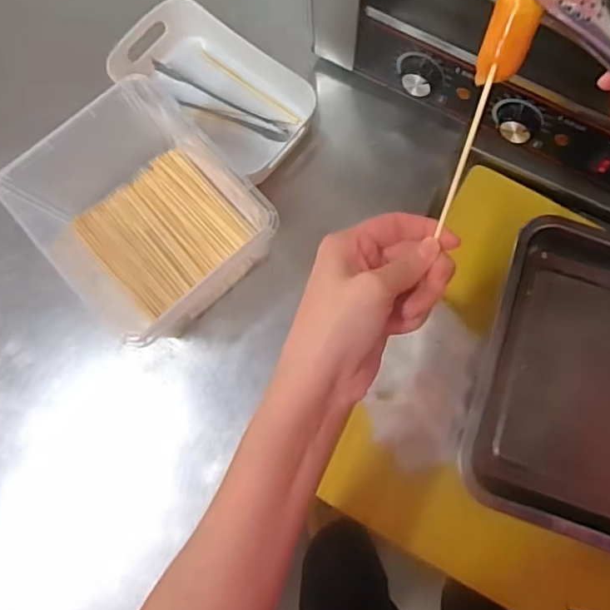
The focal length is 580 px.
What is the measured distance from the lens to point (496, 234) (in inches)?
24.88

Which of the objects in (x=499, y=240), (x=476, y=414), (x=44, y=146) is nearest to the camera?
(x=44, y=146)

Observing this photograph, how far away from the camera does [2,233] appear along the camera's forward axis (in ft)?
1.987

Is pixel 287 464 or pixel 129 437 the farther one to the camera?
pixel 129 437

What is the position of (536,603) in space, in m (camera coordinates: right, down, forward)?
(0.212, 0.267, 0.558)

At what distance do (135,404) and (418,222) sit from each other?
1.268ft

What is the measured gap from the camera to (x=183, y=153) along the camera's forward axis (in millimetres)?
607

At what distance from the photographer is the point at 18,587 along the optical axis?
0.578m

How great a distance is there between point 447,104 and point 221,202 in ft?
0.839

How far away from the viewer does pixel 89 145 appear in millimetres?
543

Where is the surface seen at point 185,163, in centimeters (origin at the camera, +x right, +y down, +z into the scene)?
(-12.3, -15.0, 60.5)

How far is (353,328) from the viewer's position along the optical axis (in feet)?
0.952

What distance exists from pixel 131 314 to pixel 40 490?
0.178 meters

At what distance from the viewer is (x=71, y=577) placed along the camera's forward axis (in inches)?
23.08

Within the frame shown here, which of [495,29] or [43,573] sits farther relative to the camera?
[43,573]

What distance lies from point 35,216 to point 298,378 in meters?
0.348

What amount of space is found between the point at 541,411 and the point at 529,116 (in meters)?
0.294

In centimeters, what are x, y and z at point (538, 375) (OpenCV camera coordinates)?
(24.1, 7.0, 59.8)

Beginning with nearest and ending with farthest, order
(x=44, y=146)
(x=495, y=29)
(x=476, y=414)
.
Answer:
(x=495, y=29) → (x=44, y=146) → (x=476, y=414)

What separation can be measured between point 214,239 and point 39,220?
15.7 centimetres

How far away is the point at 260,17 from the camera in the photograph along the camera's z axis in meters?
0.650

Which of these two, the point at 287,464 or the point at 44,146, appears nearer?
the point at 287,464

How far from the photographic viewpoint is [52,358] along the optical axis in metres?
0.601
